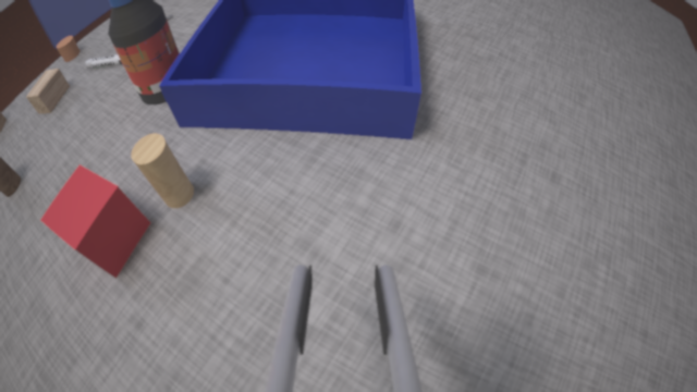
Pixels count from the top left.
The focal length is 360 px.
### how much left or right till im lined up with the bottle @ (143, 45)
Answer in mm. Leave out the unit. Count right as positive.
-170

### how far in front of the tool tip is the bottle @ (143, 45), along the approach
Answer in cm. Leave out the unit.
16.0

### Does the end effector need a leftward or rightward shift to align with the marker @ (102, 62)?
left

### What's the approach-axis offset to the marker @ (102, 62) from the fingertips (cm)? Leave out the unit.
25.8

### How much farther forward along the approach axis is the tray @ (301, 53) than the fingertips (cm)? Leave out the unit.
24.3

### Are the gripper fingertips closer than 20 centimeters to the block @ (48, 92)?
no

